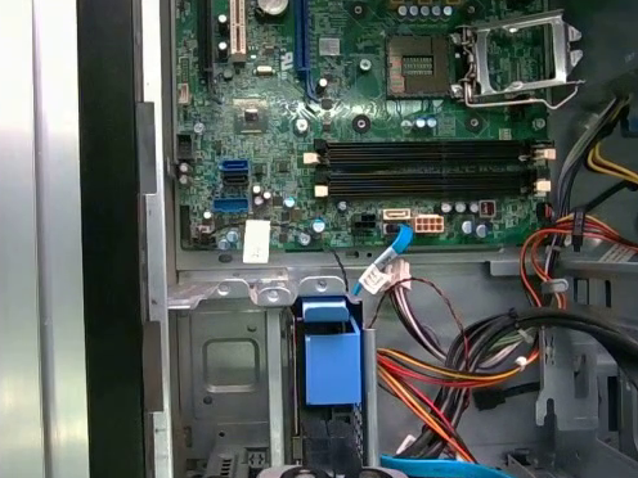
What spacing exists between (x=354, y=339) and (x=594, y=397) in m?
0.19

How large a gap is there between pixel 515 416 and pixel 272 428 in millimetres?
233

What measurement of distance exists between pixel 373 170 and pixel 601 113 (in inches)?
6.05

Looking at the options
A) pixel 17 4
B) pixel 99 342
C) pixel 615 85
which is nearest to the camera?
pixel 99 342

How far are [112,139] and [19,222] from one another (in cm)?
21.2

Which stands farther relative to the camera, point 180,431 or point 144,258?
point 180,431

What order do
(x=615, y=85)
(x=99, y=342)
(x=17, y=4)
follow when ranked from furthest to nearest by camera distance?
(x=17, y=4) → (x=615, y=85) → (x=99, y=342)

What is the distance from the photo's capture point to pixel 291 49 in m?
0.33

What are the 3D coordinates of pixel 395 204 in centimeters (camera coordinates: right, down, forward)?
(4.9, -2.2, 33.5)

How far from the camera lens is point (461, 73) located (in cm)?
34.3

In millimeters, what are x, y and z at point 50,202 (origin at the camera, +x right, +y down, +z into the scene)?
(-182, -25, 334)

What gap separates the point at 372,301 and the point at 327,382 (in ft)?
0.52

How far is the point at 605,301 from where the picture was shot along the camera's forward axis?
0.30 meters

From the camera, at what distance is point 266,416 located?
0.34 meters

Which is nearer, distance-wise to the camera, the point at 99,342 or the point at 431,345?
the point at 99,342

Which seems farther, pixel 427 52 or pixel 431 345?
pixel 427 52

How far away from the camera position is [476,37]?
33.9 centimetres

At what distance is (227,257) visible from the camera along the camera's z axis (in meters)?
0.33

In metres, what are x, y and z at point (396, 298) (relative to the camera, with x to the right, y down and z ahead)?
(0.049, 0.038, 0.328)

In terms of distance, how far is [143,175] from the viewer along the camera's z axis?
0.17 meters

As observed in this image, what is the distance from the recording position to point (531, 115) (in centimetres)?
34.7

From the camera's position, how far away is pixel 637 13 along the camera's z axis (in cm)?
27.7

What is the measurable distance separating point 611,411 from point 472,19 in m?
0.28
